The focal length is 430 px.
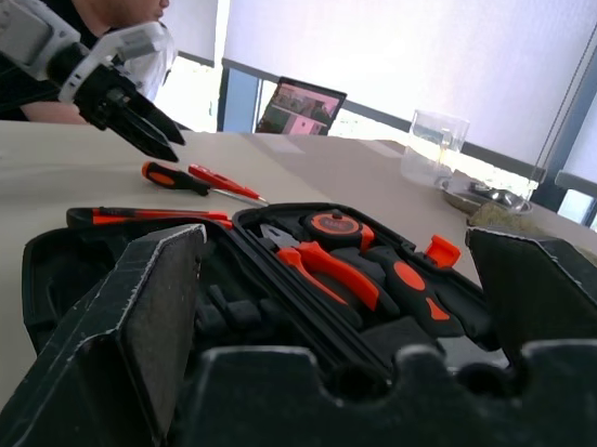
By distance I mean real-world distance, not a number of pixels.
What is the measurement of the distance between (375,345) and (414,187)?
46.8cm

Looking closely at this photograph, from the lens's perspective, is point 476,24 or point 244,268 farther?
point 476,24

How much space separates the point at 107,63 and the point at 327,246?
267mm

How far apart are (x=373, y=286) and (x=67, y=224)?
258 millimetres

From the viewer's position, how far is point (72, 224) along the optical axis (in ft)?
1.17

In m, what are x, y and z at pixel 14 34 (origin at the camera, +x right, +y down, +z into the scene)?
(-0.247, -0.165, 0.378)

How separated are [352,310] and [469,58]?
0.90 metres

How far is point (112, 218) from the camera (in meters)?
0.36

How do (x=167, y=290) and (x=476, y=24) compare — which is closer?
(x=167, y=290)

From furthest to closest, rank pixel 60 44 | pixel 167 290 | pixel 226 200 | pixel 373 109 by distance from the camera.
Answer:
pixel 373 109
pixel 226 200
pixel 60 44
pixel 167 290

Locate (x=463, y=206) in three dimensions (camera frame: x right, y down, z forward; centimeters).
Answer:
(23.4, -2.5, 60.1)

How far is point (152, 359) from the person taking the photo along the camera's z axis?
65mm

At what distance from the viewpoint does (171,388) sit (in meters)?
0.07

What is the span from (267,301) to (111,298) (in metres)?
0.22

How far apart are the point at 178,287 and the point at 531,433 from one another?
61 millimetres

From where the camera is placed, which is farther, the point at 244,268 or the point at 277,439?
the point at 244,268

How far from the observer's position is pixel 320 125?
1.15 m

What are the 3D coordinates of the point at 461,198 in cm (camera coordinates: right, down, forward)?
(23.0, -3.6, 59.8)

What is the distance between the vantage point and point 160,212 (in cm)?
38.7

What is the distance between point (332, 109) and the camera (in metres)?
1.12

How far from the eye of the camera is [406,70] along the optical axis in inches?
43.43

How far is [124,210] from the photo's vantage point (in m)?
0.37

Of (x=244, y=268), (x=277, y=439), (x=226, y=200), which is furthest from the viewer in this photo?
(x=226, y=200)
